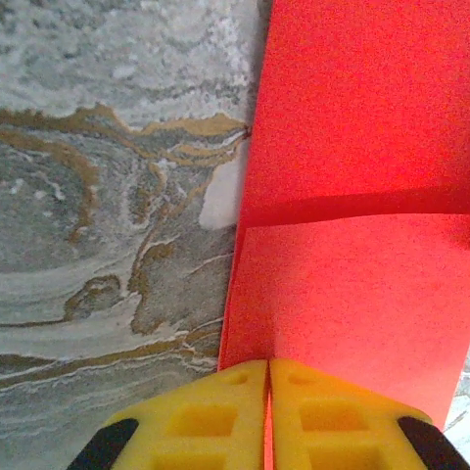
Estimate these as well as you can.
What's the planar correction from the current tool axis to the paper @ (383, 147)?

Right by 2.5 cm / up by 5.3 cm

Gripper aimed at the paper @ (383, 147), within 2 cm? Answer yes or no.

No

